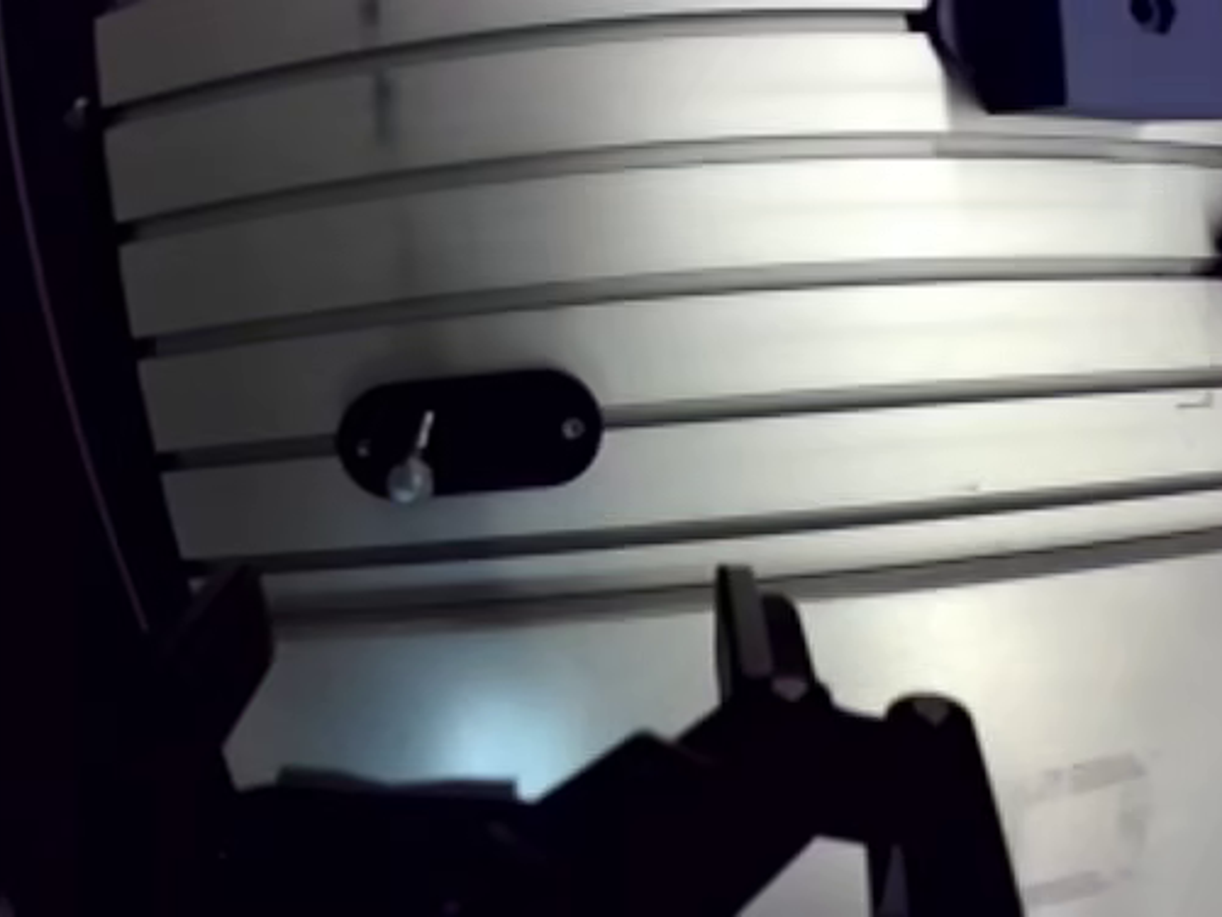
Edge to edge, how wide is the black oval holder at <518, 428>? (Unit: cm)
4.3

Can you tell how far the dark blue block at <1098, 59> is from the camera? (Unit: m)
0.259

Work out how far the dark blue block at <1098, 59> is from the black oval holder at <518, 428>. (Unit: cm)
24.9

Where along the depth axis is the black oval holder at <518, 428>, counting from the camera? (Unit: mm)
353

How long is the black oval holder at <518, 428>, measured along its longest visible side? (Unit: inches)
4.2

